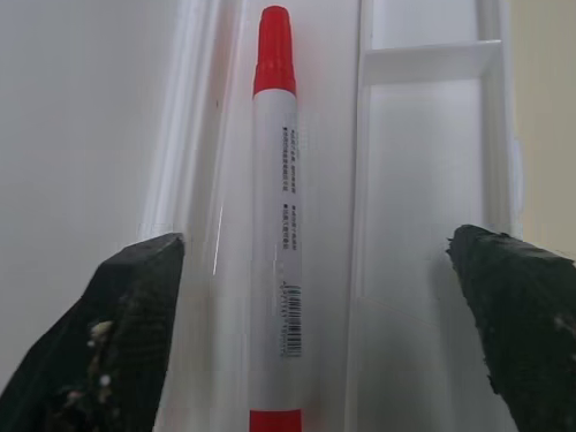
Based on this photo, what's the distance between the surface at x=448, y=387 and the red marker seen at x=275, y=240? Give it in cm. 5.9 cm or so.
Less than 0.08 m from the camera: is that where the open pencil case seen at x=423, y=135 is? no
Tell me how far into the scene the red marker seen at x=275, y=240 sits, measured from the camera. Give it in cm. Its depth is about 12.9 cm.
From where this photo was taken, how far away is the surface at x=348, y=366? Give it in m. Maybe 0.125 m.
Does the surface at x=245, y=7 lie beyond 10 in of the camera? no
